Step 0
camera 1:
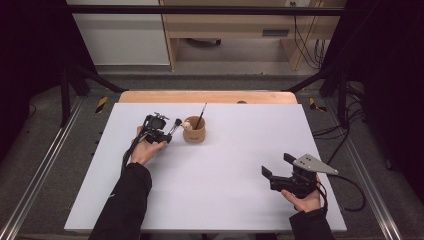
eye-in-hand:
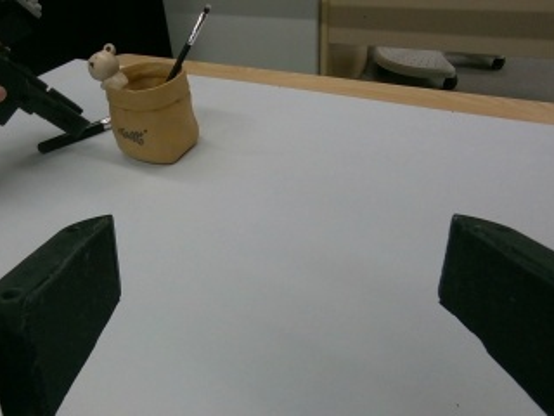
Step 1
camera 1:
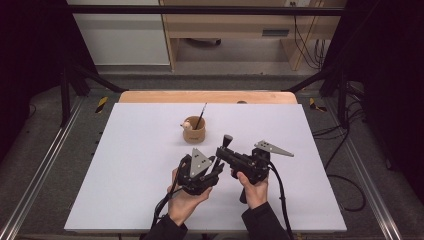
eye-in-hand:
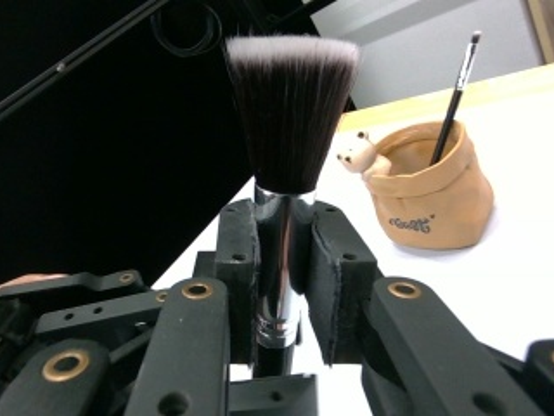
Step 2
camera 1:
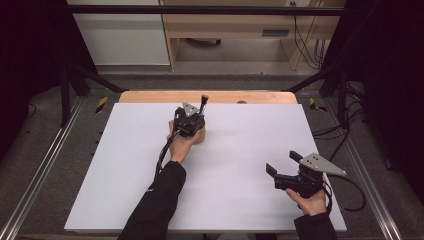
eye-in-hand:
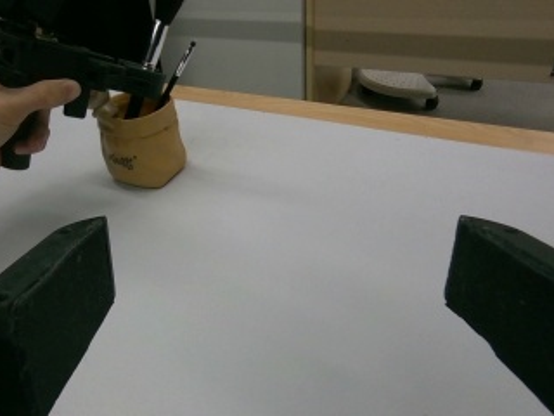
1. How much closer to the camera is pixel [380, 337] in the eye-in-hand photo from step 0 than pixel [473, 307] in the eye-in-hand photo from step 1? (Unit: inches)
1.5 inches
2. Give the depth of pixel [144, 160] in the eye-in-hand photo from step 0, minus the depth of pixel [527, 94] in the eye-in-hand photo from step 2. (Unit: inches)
-62.5 inches
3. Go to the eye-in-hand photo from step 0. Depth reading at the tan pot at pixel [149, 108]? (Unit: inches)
12.6 inches
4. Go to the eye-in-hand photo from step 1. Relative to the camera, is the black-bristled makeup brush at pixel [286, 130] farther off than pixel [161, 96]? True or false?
false
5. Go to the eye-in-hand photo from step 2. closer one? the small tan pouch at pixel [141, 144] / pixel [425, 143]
the small tan pouch at pixel [141, 144]
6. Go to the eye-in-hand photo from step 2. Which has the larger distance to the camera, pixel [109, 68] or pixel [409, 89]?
pixel [409, 89]
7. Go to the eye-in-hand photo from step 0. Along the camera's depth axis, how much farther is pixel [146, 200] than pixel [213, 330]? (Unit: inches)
3.9 inches
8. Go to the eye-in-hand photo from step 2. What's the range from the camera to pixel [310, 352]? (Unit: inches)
9.0 inches
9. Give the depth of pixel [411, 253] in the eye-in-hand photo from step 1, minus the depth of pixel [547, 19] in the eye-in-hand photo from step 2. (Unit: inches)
-33.4 inches
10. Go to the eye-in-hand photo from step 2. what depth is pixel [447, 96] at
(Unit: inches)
77.8 inches
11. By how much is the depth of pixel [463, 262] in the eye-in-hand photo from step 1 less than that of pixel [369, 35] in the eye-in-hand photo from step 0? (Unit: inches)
45.2 inches
